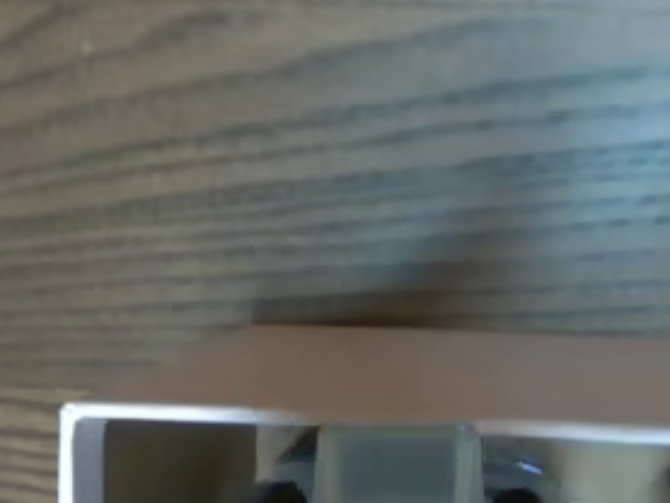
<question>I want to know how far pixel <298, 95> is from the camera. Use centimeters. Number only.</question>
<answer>23.3</answer>
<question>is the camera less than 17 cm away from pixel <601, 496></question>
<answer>nope</answer>
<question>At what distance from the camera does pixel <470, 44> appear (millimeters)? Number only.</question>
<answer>221</answer>
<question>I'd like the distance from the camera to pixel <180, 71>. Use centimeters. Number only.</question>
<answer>24.1</answer>
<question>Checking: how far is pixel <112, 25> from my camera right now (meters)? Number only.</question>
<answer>0.245</answer>
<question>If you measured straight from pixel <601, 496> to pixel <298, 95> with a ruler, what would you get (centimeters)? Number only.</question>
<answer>14.5</answer>
